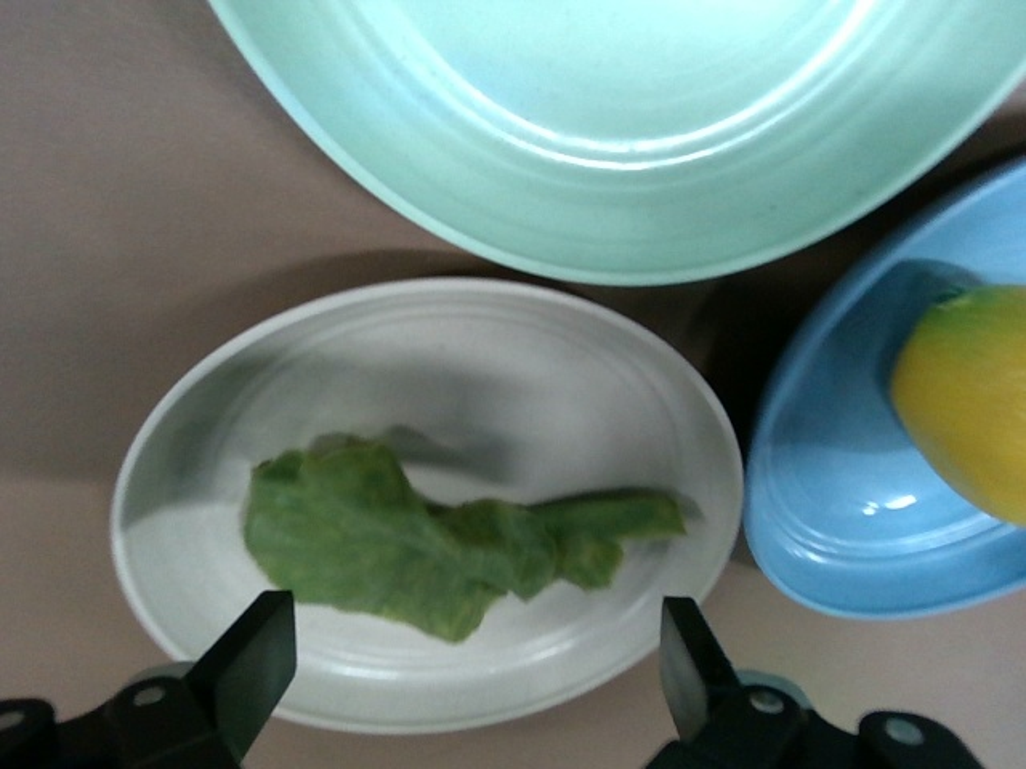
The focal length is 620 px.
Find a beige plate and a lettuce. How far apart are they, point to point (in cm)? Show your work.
Beige plate: pixel (194, 465), depth ≈ 18.3 cm
Lettuce: pixel (419, 547), depth ≈ 20.3 cm
Gap across the image ≈ 7.0 cm
Depth gap = 20.3 − 18.3 = 2.0 cm
Straight-line distance = √(gap across the image² + depth gap²) = √(7.0² + 2.0²) = 7.3 cm
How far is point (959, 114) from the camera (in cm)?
14.8
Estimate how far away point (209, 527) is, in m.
0.19
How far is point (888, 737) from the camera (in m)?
0.09
